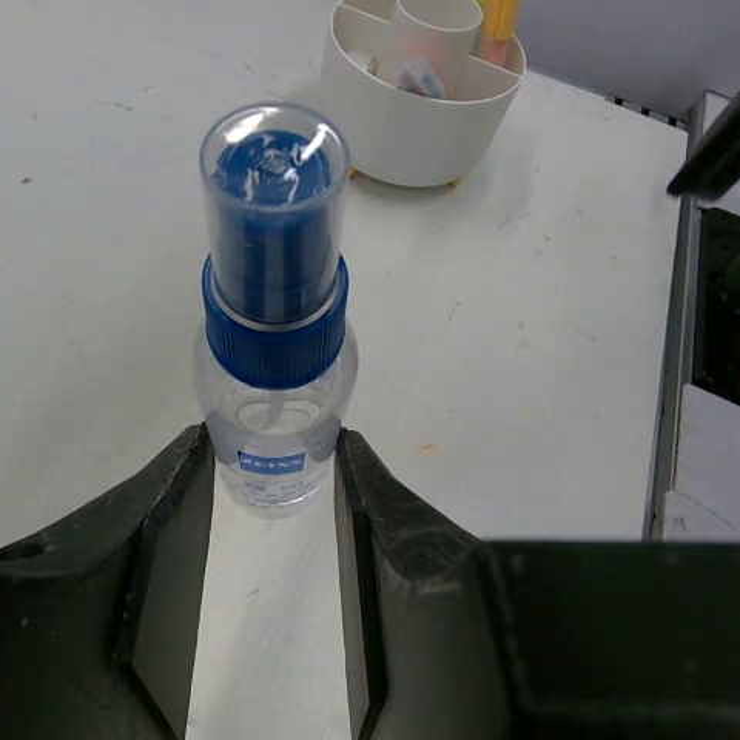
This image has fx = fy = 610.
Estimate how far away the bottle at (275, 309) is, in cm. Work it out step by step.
Physical span ≈ 2.0 cm
Opposite edges: (205, 309), (346, 309)
Apparent span = 346 − 205 = 141 px
Depth = focal length × physical span ÷ apparent span = 610 × 2.0 ÷ 141 = 8.7 cm
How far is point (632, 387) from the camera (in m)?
0.424
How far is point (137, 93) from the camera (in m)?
0.511
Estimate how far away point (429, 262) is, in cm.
45.7
